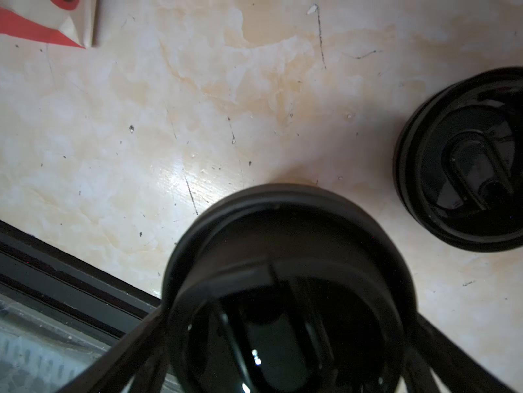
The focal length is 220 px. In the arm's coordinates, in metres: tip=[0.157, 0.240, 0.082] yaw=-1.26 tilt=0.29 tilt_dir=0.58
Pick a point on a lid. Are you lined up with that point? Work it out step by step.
Lid: pixel (496, 154)
Where the gripper would land: (291, 240)
Gap right in the picture ≈ 0.122 m
Gap up in the picture ≈ 0.063 m
Picture right, in the arm's axes = (cos(yaw), sin(yaw)) = (cos(-1.26), sin(-1.26)) = (0.306, -0.952)
Picture up, in the arm's axes = (-sin(yaw), cos(yaw)) = (0.952, 0.306)
Move = gap right × picture right + gap up × picture up = 0.122 × (0.306, -0.952) + 0.063 × (0.952, 0.306) = (0.097, -0.097) m
New position = tip + move = (0.157, 0.240) + (0.097, -0.097) = (0.254, 0.143) m
Length of the move = √(0.097² + (-0.097)²) = 0.137 m
Lined up (within 0.02 m)? 0.137 ≥ 0.02, so no
